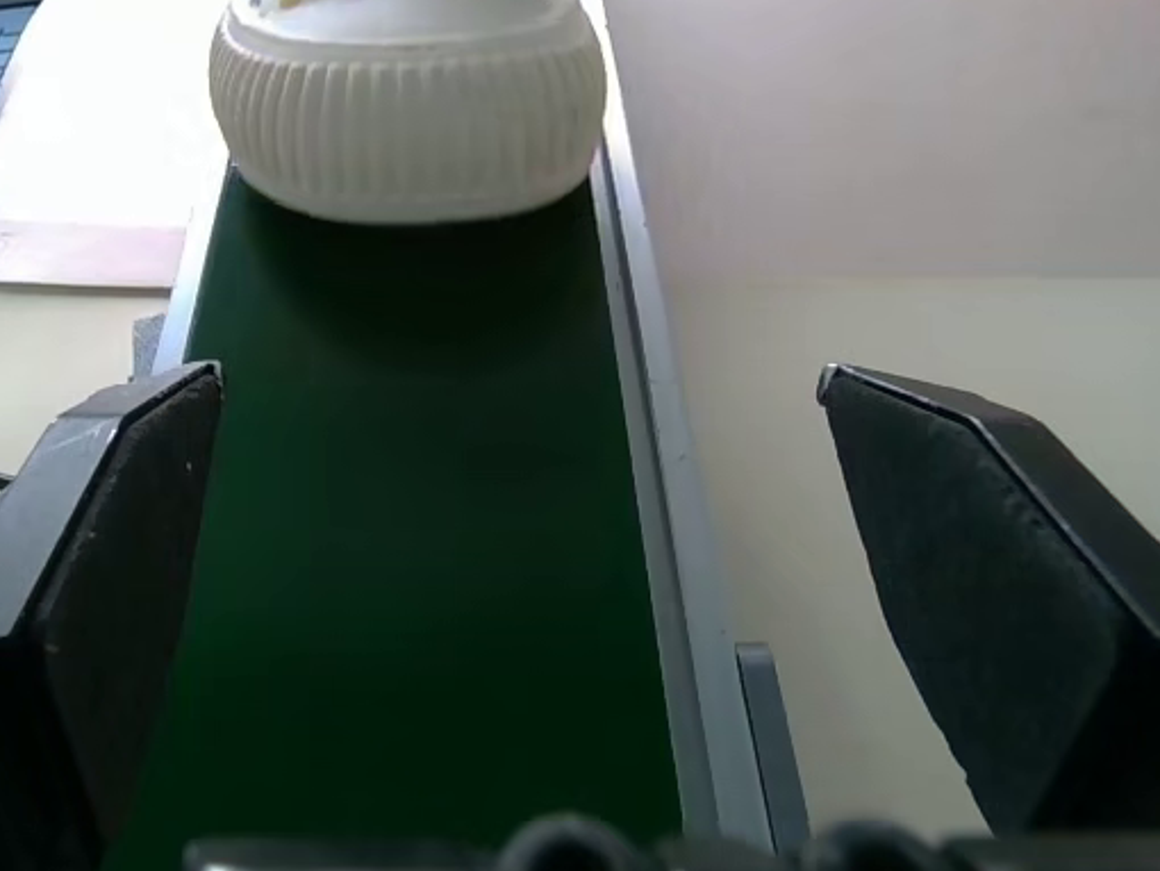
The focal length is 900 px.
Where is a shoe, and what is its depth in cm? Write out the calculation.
Location: (406, 19)
Endpoints: (224, 13), (585, 13)
Apparent span = 585 - 224 = 361 px
Physical span: about 8.0 cm
Depth = focal length * physical span / apparent span = 900 * 8.0 / 361 = 19.9 cm
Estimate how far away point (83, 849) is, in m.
0.07
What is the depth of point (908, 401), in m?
0.09
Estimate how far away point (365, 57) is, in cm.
18.0
